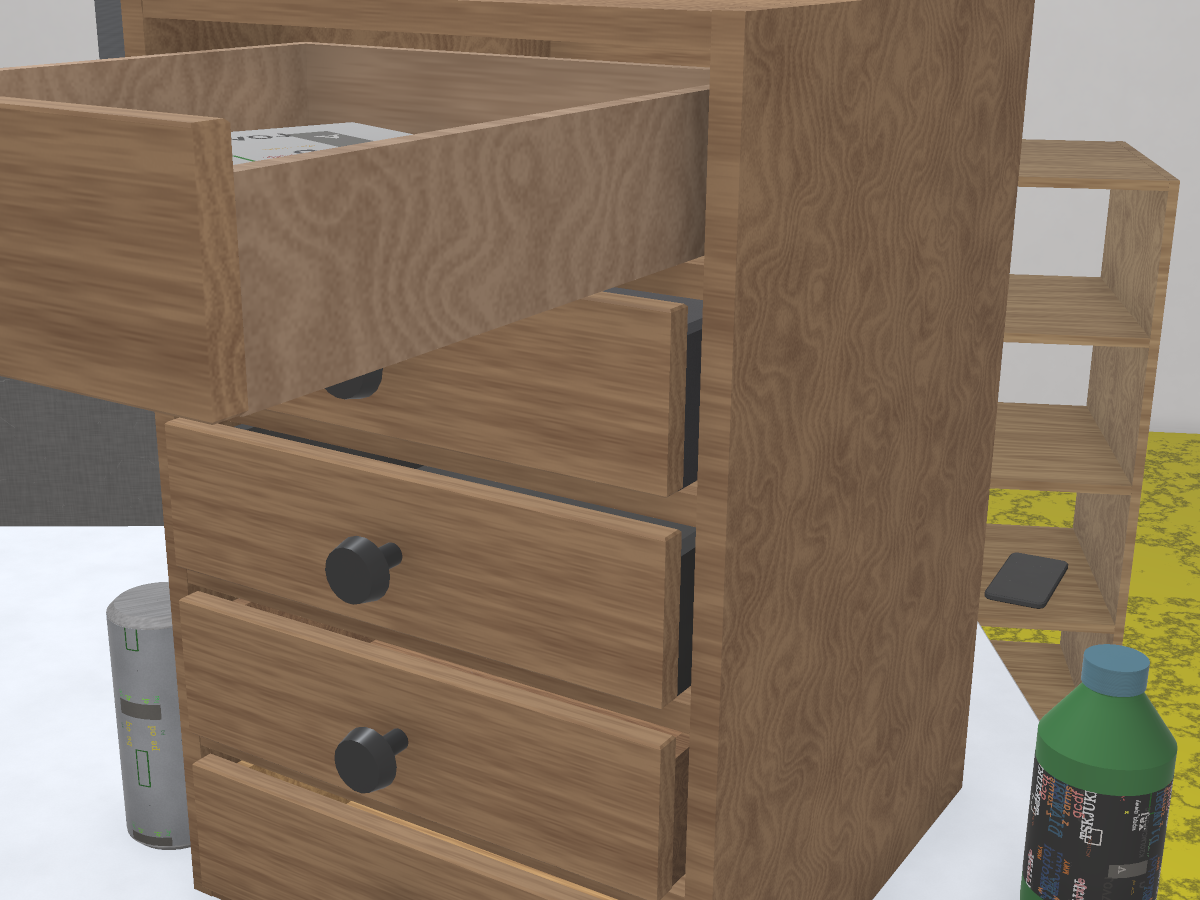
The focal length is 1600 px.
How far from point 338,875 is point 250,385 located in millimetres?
404

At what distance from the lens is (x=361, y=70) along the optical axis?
2.345 ft

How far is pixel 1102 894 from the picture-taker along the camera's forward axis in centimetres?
76.2

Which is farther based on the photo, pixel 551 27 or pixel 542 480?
pixel 542 480

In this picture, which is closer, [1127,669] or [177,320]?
[177,320]

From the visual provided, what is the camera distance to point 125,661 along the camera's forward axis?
0.805 metres

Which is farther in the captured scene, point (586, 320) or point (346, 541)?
point (346, 541)

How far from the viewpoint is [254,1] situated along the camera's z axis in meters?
0.632

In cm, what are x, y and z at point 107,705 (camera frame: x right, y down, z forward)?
(-30.6, 15.9, 99.3)

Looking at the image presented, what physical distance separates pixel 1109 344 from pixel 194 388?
155.2 cm

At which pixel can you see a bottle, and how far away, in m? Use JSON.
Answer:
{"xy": [1100, 787], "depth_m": 0.745}

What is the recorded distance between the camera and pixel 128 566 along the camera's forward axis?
3.949 feet

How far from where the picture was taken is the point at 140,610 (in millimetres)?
806

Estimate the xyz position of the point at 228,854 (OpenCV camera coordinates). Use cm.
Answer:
(-17.8, 19.4, 76.7)

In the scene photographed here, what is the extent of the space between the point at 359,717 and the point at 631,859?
0.140 metres

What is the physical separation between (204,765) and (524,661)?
21.4cm

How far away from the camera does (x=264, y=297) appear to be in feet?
1.257

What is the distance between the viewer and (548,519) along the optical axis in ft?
1.992
